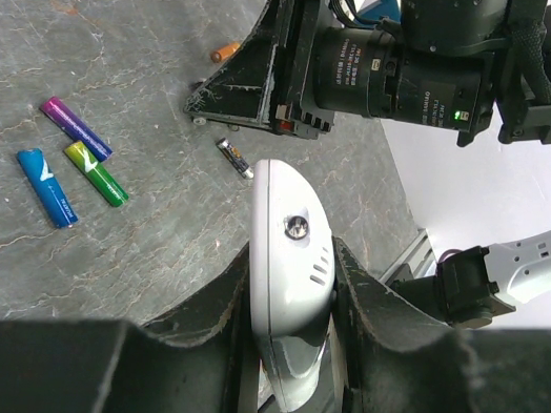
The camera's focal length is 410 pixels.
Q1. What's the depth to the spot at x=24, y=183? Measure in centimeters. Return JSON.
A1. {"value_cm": 21.4}

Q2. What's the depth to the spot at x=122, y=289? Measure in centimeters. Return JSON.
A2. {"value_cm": 24.3}

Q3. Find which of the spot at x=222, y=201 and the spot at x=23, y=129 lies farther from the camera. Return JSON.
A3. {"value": "spot at x=222, y=201"}

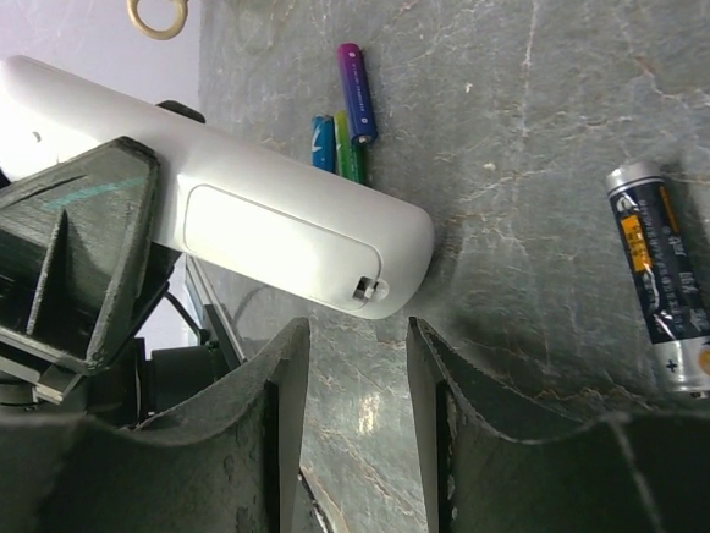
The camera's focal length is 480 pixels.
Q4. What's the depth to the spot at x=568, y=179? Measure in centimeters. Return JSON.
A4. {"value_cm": 11.0}

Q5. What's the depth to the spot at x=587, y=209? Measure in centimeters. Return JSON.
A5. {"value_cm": 10.6}

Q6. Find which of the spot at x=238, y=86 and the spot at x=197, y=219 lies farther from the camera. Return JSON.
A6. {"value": "spot at x=238, y=86"}

